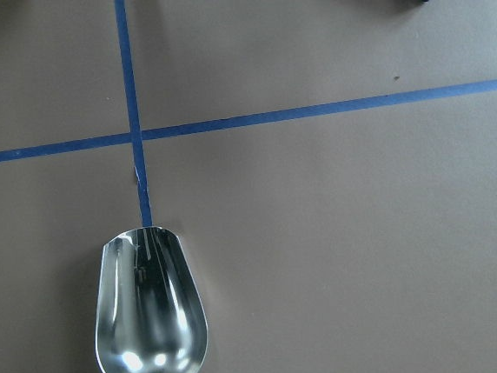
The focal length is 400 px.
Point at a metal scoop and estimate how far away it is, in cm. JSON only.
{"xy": [150, 322], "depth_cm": 35.7}
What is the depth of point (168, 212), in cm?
38.9
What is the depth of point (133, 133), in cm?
39.3
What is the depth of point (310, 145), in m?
0.388
